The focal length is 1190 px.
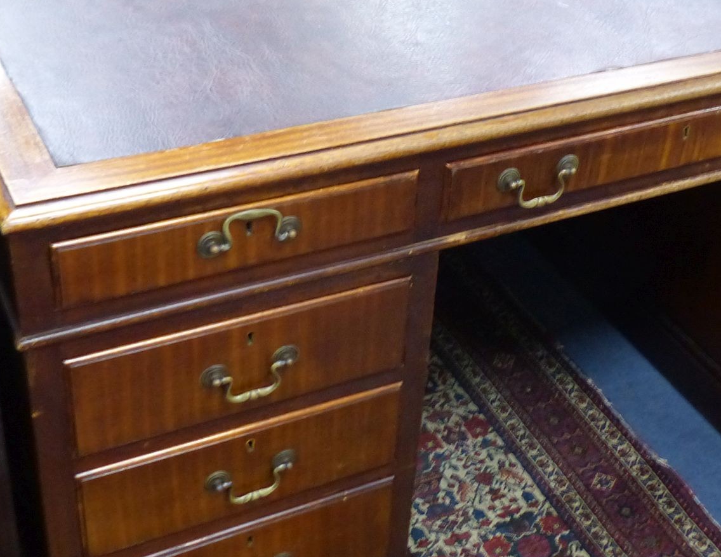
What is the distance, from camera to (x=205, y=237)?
1248mm

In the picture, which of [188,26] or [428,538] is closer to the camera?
[188,26]

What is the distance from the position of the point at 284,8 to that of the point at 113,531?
2.23 ft

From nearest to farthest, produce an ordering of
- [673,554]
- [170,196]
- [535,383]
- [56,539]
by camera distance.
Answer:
[170,196] < [56,539] < [673,554] < [535,383]

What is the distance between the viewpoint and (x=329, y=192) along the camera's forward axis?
4.23 feet

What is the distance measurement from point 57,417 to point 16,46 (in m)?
0.42

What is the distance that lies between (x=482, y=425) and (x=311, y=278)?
0.91 m

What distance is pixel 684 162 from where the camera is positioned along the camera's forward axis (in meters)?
1.53

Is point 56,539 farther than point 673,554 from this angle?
No

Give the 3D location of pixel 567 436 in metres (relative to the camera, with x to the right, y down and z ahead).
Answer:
(0.38, 0.29, 2.15)

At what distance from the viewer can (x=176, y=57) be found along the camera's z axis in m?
1.40

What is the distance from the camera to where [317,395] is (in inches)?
58.7

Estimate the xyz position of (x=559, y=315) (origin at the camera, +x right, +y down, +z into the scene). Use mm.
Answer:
(415, 77, 2450)

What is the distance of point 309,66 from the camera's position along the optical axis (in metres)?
1.40

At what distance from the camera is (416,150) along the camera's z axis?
51.1 inches

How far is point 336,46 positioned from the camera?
4.75ft

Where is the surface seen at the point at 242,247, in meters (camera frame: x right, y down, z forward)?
(-0.13, -0.03, 1.29)

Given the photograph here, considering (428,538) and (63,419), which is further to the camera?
(428,538)

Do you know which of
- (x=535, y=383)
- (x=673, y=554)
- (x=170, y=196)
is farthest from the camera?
(x=535, y=383)

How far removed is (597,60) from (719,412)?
0.96m

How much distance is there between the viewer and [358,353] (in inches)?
58.0

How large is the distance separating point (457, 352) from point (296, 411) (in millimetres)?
893

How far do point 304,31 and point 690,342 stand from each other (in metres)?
1.11
